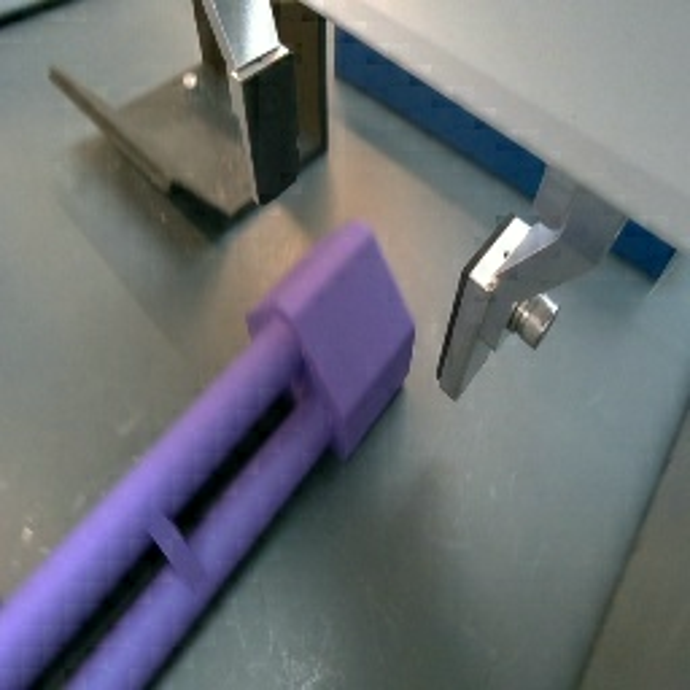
Say whether the point at (591, 311) sits closer to the lens than the fixture at (160, 136) does.
yes

Which object, the point at (79, 659) or the board at (448, 122), has more distance to the camera? Answer in a sentence.
The board at (448, 122) is more distant.

How much distance lies between the fixture at (160, 136) and the board at (448, 122), point to point? Answer in a sentence.
The distance is about 17.7 cm.

What's the camera depth reading for the point at (198, 322)? Tell me briefly.
Close to 19.5 cm.

distance from camera to the point at (71, 284)? Tell me briefly.
Close to 20.7 cm.

